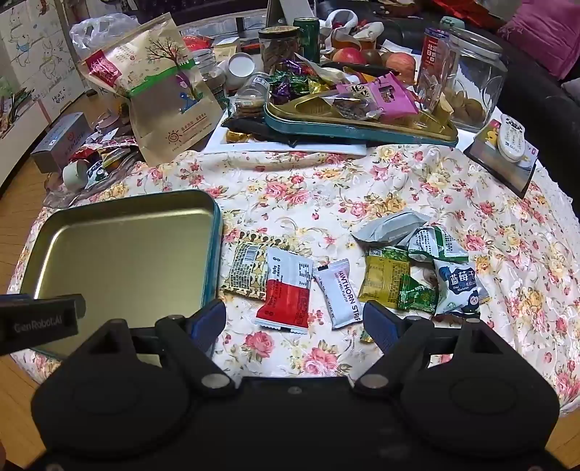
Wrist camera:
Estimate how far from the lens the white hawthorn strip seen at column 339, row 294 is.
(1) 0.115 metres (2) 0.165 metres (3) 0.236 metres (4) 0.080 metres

3

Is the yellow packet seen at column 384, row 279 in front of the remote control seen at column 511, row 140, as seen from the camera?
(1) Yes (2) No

1

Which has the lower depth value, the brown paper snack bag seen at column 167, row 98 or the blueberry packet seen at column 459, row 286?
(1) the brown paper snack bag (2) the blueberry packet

2

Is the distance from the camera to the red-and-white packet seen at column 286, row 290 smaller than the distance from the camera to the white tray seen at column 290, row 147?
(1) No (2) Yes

2

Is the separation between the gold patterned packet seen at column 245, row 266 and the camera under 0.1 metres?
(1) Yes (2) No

2

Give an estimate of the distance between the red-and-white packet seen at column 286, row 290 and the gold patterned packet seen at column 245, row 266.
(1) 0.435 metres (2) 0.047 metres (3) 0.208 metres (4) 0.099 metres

2

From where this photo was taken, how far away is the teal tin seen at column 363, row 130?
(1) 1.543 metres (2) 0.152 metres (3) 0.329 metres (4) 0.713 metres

3

